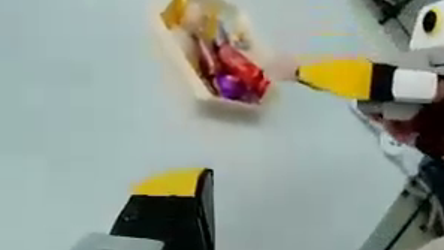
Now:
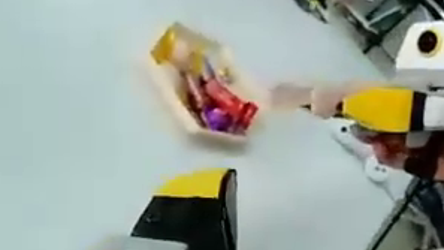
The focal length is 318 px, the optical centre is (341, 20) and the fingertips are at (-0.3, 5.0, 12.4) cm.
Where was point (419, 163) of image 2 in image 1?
[429, 142]
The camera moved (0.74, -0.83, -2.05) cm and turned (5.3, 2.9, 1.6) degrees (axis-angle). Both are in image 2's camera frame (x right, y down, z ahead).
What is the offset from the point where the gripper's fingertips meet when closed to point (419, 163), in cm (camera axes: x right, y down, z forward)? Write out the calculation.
In image 1: (429, 142)
Lens distortion: too large to triangulate
Depth by eye ≈ 27.0 cm
Right of the camera ≈ 7.3 cm
Down from the camera ≈ 13.4 cm
From the fingertips = (right, down, depth) − fingertips = (7.3, 13.4, 27.0) − (-0.3, 5.0, 12.4) = (7.6, 8.4, 14.6) cm
Is that point where the fingertips would close? no
